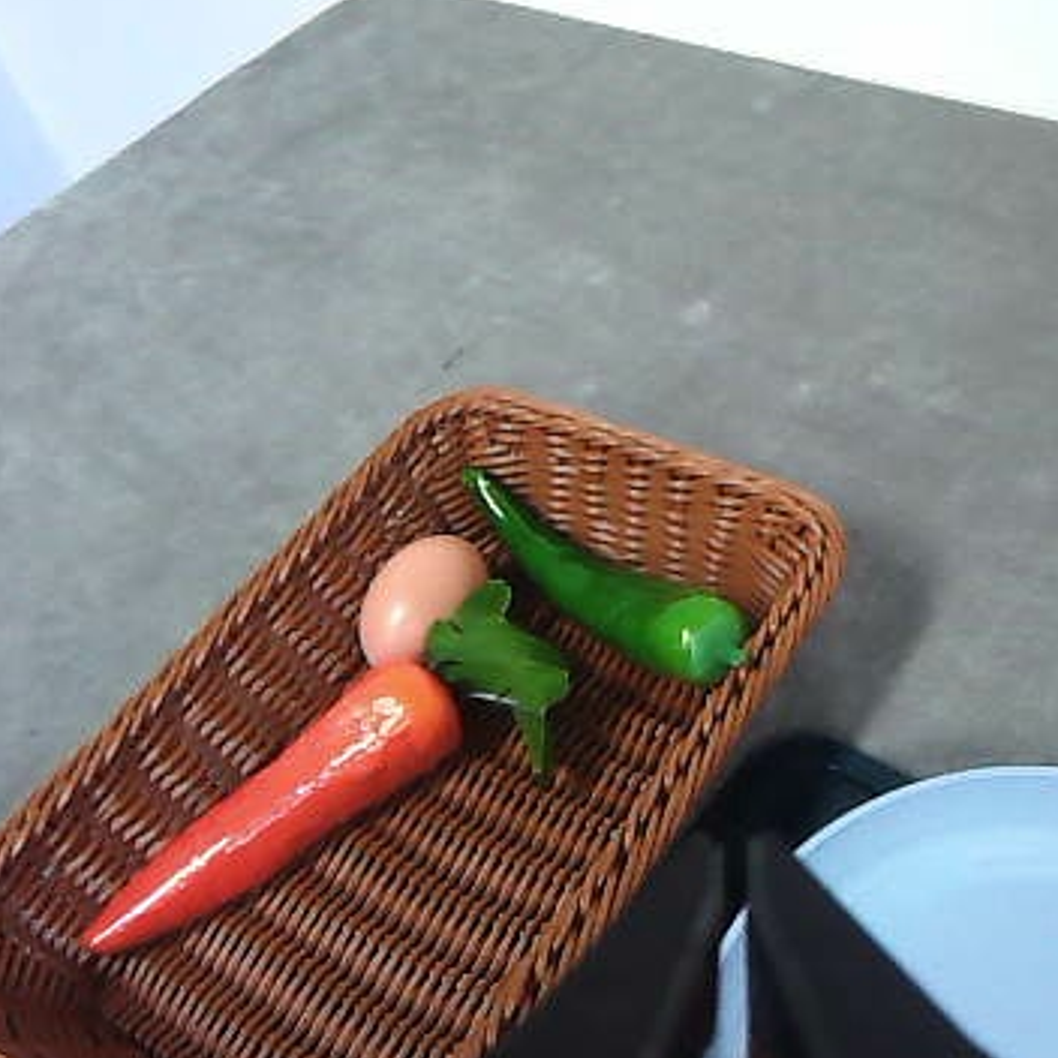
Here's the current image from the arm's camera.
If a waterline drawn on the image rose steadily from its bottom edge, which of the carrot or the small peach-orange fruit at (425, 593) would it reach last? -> The small peach-orange fruit.
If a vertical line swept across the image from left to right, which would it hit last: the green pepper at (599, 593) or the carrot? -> The green pepper.
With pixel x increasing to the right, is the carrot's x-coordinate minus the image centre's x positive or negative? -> Negative.
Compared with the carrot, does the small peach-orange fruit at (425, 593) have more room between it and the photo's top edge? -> No.
